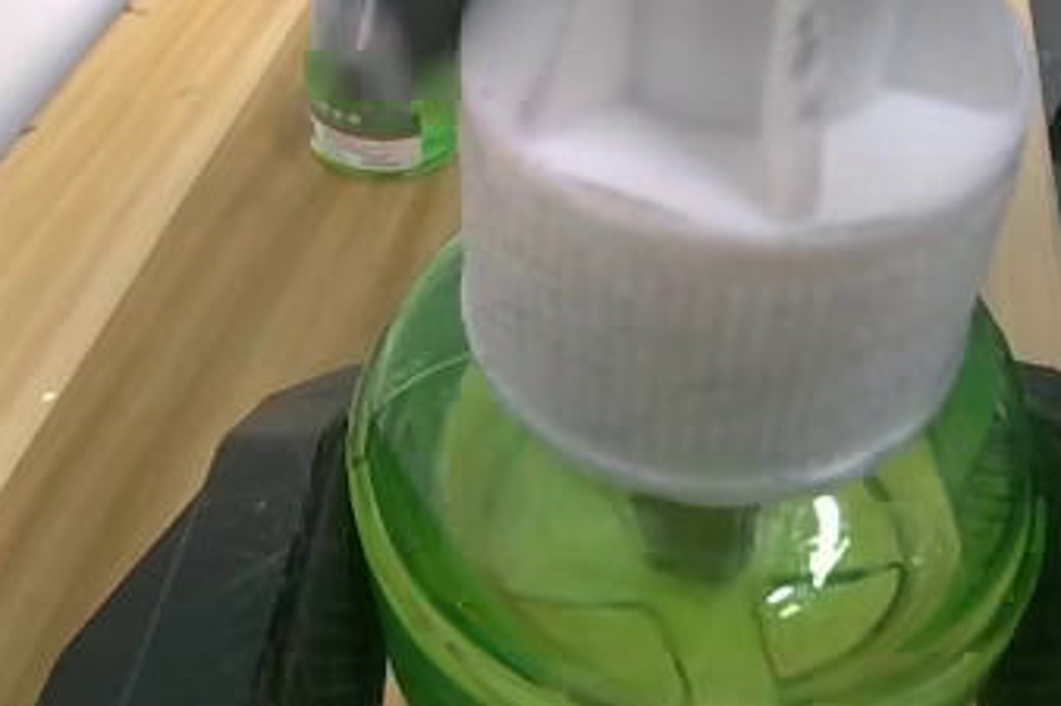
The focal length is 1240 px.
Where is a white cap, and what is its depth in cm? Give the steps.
Pixel: (720, 130)
Edge pixels: (466, 26), (1018, 26)
Size in pixels = 1018 − 466 = 552 px
Real size ≈ 2.6 cm
Depth = focal length × real size ÷ size in pixels = 1240 × 2.6 ÷ 552 = 5.8 cm
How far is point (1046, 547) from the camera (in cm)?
7.3
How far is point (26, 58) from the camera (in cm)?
36.1
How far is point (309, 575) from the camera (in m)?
0.066
